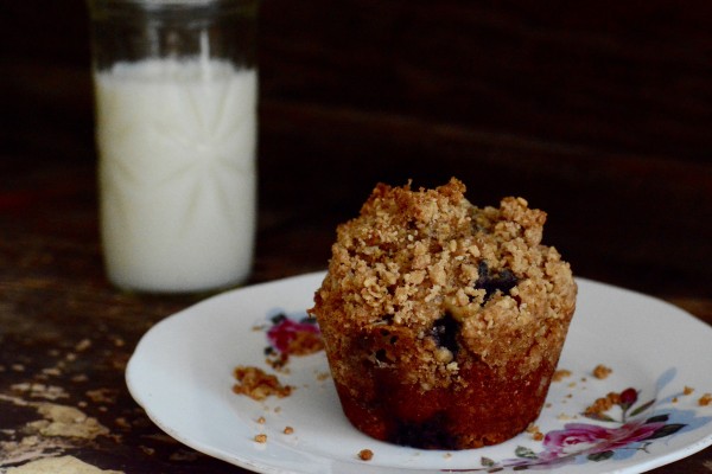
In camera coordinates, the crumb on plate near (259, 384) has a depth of 467 mm.
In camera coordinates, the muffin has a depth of 422 mm.
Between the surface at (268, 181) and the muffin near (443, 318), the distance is 312 mm.
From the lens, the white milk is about 553 mm away.
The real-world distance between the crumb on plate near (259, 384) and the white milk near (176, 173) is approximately 111 mm.
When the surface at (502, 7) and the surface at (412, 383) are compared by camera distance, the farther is the surface at (502, 7).
